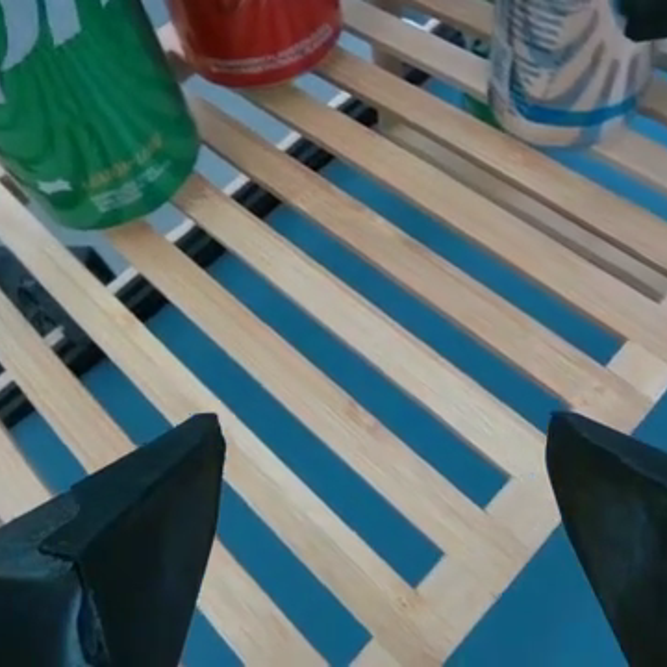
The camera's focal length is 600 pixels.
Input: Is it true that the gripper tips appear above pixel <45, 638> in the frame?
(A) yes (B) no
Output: (A)
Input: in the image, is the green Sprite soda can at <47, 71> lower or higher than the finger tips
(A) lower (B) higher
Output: (B)
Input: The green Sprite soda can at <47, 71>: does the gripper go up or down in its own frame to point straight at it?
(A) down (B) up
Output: (B)
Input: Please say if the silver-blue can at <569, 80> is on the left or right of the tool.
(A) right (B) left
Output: (A)
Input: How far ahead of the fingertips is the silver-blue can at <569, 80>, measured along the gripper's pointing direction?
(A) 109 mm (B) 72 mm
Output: (A)
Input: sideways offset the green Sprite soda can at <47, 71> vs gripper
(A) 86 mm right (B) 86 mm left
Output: (B)
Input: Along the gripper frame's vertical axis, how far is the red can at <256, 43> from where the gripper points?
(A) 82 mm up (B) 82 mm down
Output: (A)
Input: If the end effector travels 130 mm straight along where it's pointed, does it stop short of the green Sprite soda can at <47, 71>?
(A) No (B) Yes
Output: (A)
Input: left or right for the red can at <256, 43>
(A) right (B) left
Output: (B)
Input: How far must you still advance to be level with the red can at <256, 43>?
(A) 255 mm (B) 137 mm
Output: (B)
